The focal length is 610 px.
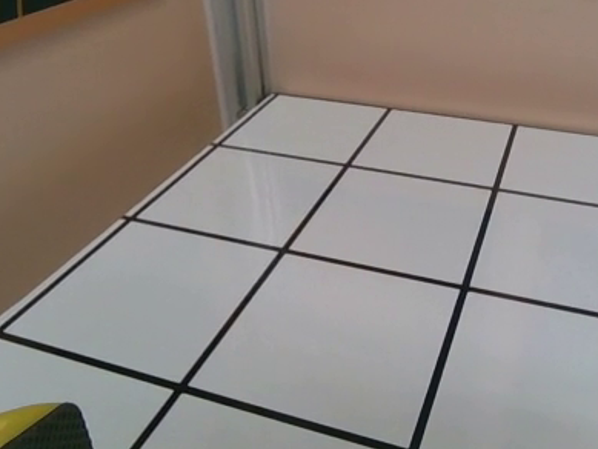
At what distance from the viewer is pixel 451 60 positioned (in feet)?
1.555

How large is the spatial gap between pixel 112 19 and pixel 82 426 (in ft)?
1.181

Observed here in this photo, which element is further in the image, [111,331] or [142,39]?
[142,39]

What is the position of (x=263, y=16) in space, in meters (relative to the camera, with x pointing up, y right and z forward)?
(0.177, -0.029, 0.518)

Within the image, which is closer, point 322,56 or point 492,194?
point 492,194

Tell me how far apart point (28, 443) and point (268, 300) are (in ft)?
0.722

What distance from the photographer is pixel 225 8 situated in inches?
19.49

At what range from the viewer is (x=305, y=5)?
0.502m

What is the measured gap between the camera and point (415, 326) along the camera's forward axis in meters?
0.280

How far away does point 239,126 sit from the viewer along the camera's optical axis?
0.475m

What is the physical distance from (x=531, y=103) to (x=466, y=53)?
0.065 metres

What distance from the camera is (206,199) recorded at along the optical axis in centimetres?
38.8

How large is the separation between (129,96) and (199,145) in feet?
0.274

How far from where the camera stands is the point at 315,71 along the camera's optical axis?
1.731 ft

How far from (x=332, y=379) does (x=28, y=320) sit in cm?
15.2

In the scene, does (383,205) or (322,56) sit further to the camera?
(322,56)

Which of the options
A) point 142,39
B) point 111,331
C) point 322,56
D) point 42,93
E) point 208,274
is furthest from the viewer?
point 322,56

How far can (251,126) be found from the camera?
18.61 inches

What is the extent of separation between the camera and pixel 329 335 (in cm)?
28.0

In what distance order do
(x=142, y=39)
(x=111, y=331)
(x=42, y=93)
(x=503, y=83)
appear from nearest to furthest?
(x=111, y=331) < (x=42, y=93) < (x=142, y=39) < (x=503, y=83)

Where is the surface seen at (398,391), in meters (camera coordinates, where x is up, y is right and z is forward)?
(-0.069, 0.041, 0.249)

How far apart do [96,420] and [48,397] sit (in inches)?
1.05

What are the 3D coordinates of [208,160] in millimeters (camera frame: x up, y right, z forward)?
(44, -62, 431)
